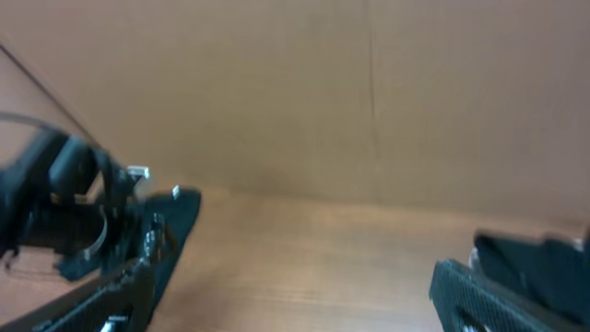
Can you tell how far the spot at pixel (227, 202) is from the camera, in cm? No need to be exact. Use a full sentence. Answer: In camera coordinates, the spot at pixel (227, 202) has a depth of 86 centimetres.
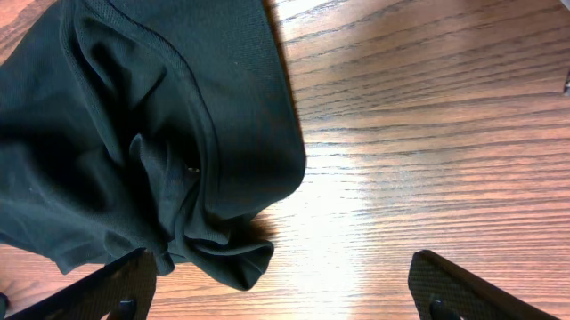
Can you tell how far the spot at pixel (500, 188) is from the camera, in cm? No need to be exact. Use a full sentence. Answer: In camera coordinates, the spot at pixel (500, 188) has a depth of 17 centimetres.
